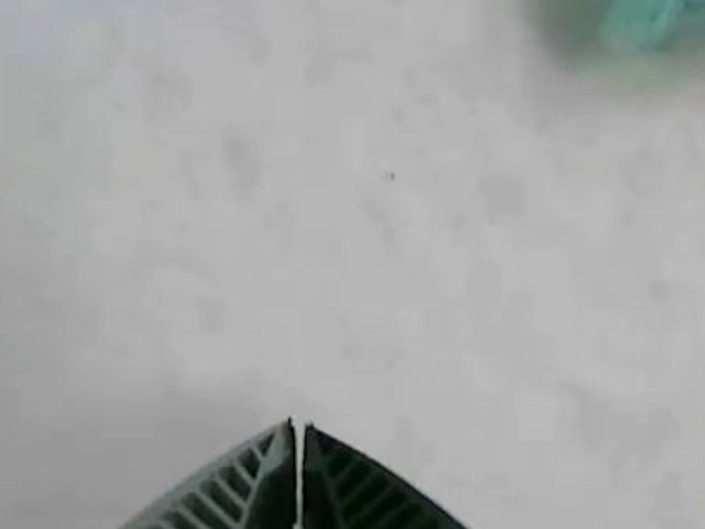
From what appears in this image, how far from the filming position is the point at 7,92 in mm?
160

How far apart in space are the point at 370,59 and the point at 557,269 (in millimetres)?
55

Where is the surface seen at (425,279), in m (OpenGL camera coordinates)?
(0.014, -0.003, -0.142)

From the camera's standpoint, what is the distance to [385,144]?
0.149 metres

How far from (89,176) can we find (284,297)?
48 mm

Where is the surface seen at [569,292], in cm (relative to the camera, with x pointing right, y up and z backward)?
(3.9, -0.5, -13.7)

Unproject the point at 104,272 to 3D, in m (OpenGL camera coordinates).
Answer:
(-0.049, -0.002, -0.149)

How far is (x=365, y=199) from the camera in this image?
0.483 feet

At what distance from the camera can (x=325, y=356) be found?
0.463ft

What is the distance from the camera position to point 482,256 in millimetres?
140

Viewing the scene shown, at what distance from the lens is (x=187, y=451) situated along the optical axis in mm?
140

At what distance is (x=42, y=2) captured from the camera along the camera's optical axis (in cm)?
16.4

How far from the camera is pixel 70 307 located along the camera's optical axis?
0.487ft

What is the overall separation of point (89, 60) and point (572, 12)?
99 mm

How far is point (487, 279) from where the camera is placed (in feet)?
0.456

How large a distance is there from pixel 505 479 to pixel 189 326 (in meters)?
0.066

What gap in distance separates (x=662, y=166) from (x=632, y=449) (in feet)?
0.173
